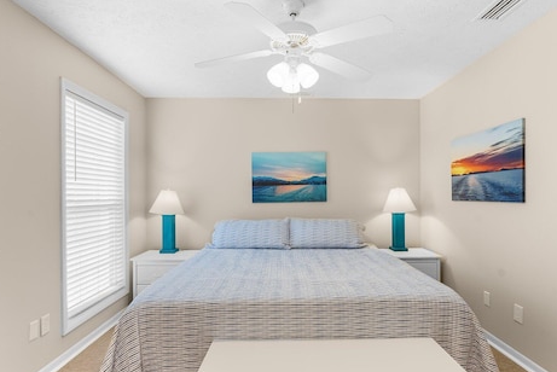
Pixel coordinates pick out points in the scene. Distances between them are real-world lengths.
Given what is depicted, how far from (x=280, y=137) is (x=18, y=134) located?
95.8 inches

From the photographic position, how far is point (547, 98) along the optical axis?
7.03 ft

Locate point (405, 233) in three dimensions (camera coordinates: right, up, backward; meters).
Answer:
(1.45, -0.55, -3.91)

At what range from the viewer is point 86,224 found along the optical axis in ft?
9.55

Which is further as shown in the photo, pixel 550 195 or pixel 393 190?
pixel 393 190

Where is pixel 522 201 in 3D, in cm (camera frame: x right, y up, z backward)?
(167, -11, -233)

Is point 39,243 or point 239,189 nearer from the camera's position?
point 39,243

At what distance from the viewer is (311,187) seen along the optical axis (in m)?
3.96

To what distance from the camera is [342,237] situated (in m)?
3.40

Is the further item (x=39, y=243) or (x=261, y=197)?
(x=261, y=197)

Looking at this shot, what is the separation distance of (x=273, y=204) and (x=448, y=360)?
2732 millimetres

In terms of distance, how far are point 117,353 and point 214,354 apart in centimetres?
58

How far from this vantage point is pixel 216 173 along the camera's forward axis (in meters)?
3.99

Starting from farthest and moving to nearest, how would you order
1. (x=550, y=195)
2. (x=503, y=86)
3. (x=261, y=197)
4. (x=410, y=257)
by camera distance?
(x=261, y=197) > (x=410, y=257) > (x=503, y=86) > (x=550, y=195)

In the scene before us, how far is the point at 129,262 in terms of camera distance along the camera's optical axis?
354 cm

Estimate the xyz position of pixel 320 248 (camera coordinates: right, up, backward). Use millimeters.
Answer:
(418, -610, -3374)

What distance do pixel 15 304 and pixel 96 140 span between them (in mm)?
1454

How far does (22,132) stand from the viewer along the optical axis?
2.21 m

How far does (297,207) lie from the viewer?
398 centimetres

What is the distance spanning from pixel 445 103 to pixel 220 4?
2.43 meters

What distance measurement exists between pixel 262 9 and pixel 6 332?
7.77 ft

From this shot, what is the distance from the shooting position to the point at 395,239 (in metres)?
3.65

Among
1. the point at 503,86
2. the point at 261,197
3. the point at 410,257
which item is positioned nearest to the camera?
the point at 503,86
